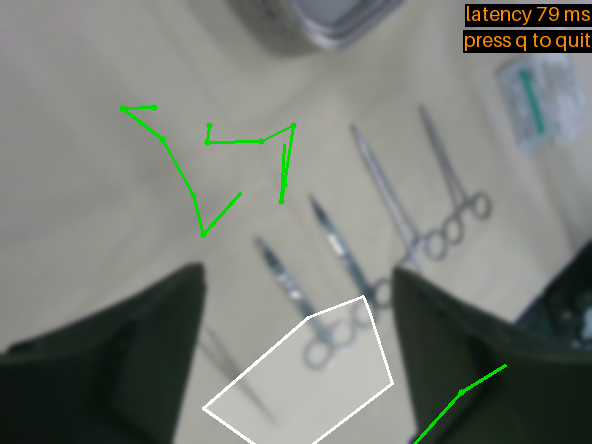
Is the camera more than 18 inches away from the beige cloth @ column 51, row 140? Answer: Nope.
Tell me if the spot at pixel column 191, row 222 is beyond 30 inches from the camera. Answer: Nope.
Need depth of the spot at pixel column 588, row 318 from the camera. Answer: 19.7 inches.
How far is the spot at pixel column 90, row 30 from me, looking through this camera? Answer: 9.7 inches.
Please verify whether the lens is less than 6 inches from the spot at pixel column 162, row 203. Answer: Nope.
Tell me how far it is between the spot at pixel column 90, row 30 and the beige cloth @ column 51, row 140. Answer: 2.8 inches.
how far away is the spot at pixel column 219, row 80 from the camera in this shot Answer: 11.1 inches.
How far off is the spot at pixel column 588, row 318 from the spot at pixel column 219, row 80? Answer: 20.9 inches.
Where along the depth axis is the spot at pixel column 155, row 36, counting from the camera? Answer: 10.3 inches.
